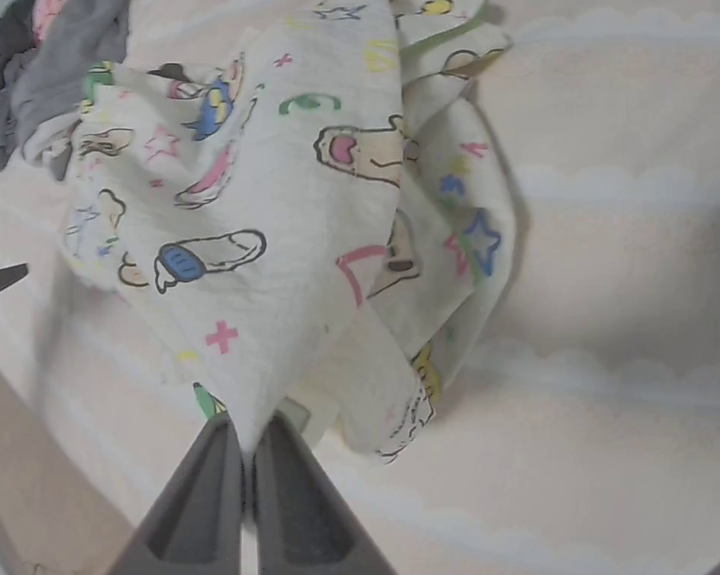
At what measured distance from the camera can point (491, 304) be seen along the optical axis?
6.68 inches

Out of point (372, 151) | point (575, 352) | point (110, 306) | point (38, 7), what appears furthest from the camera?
point (38, 7)

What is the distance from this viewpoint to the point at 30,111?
310mm

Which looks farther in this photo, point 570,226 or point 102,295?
point 102,295

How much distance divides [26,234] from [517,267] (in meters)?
0.559

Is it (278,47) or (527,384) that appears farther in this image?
(527,384)

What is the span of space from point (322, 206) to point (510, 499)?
0.150 meters

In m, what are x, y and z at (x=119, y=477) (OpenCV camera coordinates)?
(-0.180, 0.163, 0.266)

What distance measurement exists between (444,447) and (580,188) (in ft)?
0.409

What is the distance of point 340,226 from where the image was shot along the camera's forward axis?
0.103 m

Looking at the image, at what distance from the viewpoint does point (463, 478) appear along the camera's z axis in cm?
17.4

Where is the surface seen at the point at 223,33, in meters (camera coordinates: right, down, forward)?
(-0.102, -0.208, 0.263)

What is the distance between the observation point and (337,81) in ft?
0.399

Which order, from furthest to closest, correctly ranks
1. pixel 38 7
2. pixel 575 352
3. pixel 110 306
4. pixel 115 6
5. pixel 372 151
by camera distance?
pixel 38 7
pixel 115 6
pixel 110 306
pixel 575 352
pixel 372 151

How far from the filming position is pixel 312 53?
126 millimetres

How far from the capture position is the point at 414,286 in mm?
167

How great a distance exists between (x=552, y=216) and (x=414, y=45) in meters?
0.097

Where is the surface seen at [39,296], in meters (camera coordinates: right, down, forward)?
(-0.358, 0.026, 0.350)

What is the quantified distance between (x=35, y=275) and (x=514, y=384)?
48.6 cm

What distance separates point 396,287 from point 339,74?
3.33 inches

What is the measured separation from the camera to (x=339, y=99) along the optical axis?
0.387ft

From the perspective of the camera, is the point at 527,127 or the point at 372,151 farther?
the point at 527,127

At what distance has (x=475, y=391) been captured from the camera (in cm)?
17.7
